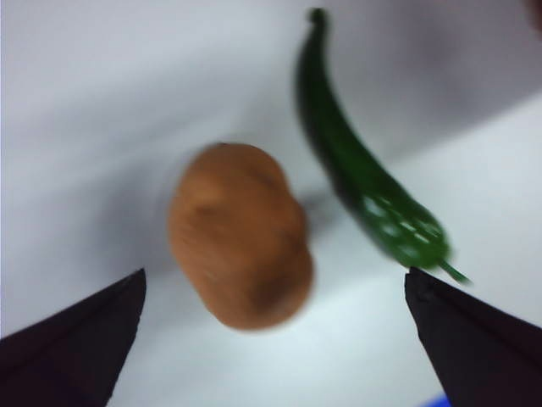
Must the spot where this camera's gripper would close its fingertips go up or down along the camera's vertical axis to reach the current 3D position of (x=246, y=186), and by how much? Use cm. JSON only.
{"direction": "up", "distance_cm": 3.4}

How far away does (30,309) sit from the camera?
0.707 ft

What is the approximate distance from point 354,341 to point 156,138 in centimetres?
17.0

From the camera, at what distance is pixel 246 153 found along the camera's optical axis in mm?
181

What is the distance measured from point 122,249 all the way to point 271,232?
0.107 m

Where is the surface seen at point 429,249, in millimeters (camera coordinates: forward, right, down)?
(199, 79, 23)

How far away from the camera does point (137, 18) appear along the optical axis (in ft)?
0.760

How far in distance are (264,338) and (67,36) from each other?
0.699ft

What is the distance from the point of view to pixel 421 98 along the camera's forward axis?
0.247 metres

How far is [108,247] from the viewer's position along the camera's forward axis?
22.2 cm

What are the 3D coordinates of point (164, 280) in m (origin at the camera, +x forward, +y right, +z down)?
(0.225, -0.066, 0.044)

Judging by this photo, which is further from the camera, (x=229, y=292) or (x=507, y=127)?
(x=507, y=127)

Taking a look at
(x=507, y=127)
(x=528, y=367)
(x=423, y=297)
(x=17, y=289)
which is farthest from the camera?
(x=507, y=127)

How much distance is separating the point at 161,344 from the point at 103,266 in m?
0.056

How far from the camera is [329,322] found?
0.233m

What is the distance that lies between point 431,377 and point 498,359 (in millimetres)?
174

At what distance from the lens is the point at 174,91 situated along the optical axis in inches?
9.10

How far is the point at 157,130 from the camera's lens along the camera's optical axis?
0.749 feet

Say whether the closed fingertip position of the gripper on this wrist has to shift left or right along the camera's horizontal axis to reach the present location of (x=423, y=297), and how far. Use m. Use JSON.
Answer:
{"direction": "right", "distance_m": 0.045}

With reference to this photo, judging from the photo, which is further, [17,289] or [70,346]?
[17,289]

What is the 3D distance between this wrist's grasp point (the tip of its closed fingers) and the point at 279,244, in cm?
3.1

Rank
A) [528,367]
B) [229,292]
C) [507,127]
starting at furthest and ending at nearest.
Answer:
[507,127] → [229,292] → [528,367]

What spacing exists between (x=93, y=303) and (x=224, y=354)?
13.8cm

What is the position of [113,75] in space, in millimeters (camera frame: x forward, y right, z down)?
(228, -97, -76)

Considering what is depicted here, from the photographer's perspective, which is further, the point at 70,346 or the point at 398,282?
the point at 398,282

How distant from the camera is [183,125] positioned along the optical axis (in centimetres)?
23.0

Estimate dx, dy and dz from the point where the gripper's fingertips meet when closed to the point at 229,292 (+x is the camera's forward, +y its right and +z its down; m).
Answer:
(0.026, -0.020, 0.009)
